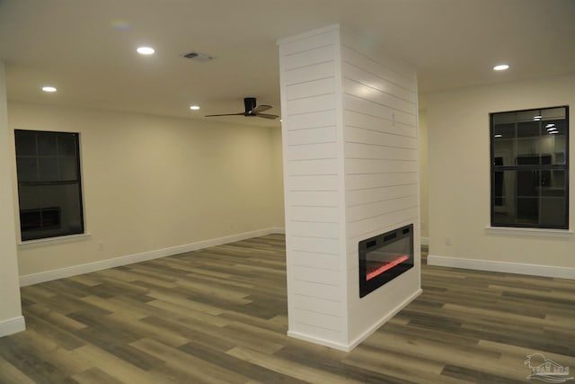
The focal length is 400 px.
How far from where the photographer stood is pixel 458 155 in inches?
223

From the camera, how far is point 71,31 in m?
3.02

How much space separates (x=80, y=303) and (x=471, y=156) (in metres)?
5.39

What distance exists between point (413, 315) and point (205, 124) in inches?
224

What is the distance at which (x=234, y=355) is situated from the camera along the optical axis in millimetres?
3199

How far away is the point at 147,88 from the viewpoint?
5.04m

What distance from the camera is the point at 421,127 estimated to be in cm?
744

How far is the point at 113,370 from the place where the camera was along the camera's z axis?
3025 millimetres

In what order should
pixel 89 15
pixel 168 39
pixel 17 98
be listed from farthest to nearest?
pixel 17 98, pixel 168 39, pixel 89 15

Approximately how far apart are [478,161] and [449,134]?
1.78ft

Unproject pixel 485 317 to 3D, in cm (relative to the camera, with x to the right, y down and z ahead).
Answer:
(190, 120, 384)

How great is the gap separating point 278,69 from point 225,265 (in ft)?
11.1

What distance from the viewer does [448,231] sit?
582cm

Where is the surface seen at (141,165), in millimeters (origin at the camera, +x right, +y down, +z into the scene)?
(-2542, -454, 6965)

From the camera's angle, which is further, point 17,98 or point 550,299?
point 17,98

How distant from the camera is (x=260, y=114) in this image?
577cm

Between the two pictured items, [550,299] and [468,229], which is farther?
[468,229]

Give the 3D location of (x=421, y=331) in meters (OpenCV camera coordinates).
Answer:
(1.19, 1.23, 3.53)

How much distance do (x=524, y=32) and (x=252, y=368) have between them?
3503 millimetres

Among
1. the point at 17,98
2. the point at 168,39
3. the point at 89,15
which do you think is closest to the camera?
the point at 89,15

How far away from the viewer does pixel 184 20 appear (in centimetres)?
287

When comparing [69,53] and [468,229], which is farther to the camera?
[468,229]

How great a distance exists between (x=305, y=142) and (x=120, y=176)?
14.7 ft
